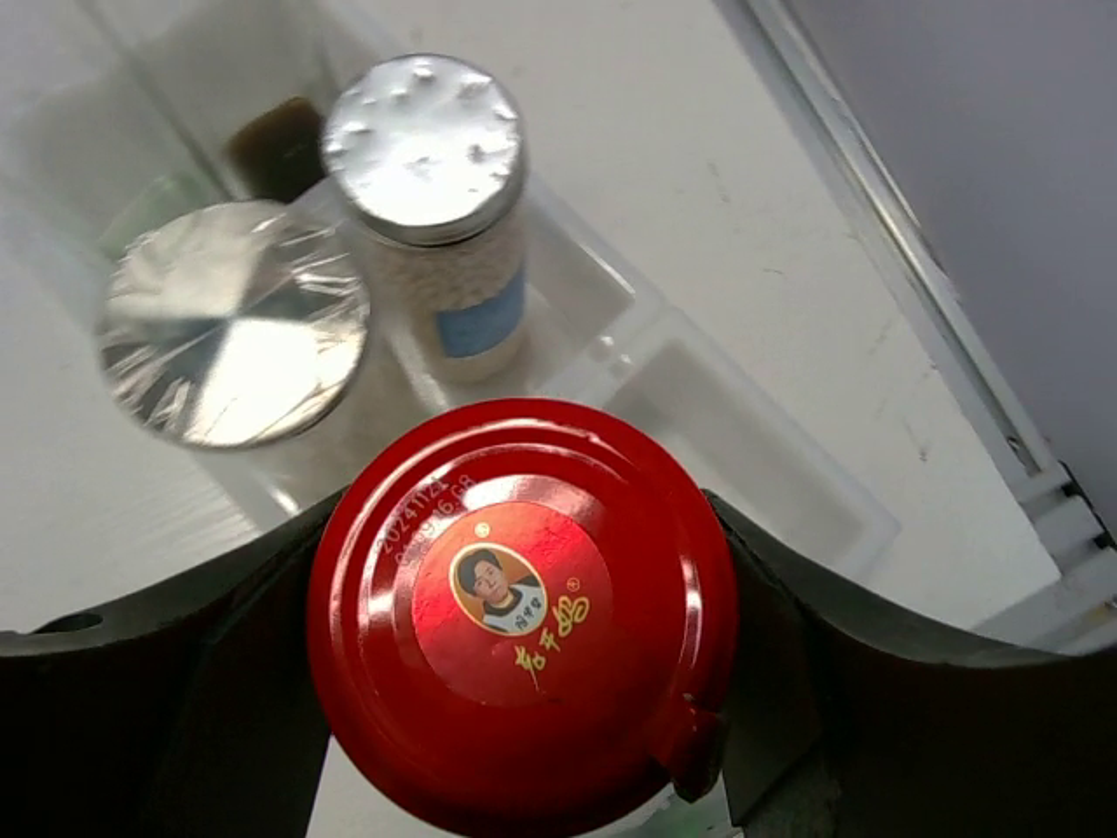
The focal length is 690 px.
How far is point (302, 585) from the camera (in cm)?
10.7
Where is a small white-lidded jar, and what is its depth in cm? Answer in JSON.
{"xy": [424, 149], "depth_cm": 19.3}
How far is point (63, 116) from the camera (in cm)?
35.2
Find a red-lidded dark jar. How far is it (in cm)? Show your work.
Location: (520, 615)
Opposite edges: (309, 618), (735, 618)
Span in pixels = 735 - 309 = 426 px
True span ≈ 6.2 cm
Distance from the camera = focal length × true span / span in pixels = 690 × 6.2 / 426 = 10.0 cm
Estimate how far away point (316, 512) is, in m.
0.12
